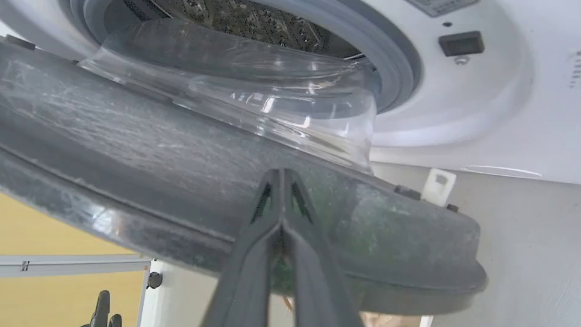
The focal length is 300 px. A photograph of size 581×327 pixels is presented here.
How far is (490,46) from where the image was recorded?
0.171 m

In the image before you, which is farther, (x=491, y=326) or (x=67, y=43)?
(x=491, y=326)

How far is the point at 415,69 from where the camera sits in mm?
231

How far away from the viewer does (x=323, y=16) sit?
0.594 ft

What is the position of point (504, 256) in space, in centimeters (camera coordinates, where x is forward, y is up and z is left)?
(53.8, -16.6, -38.1)

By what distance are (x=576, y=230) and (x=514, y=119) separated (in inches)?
15.31

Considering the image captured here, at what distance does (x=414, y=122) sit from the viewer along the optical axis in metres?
0.354

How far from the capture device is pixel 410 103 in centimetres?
30.3

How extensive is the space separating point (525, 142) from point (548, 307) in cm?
36.2

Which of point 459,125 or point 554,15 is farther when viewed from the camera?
point 459,125

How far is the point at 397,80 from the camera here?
0.808 ft

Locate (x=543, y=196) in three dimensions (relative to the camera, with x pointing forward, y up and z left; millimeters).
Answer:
(520, -56, -435)

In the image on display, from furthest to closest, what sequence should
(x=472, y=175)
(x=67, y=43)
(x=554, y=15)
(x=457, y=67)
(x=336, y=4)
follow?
1. (x=472, y=175)
2. (x=67, y=43)
3. (x=457, y=67)
4. (x=336, y=4)
5. (x=554, y=15)

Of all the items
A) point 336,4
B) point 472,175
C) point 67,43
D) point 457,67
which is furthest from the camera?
point 472,175

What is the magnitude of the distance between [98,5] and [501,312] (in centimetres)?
70.7

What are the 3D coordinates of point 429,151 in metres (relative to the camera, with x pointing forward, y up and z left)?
(0.446, 0.018, -0.204)

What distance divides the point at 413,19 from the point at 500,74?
7.7cm

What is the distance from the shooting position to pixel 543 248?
0.507 m

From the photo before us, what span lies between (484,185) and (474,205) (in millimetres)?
42

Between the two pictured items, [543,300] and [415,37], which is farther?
[543,300]

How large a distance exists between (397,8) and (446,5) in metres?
0.025

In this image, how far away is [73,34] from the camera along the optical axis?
0.910 ft

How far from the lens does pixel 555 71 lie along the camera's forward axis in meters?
0.166
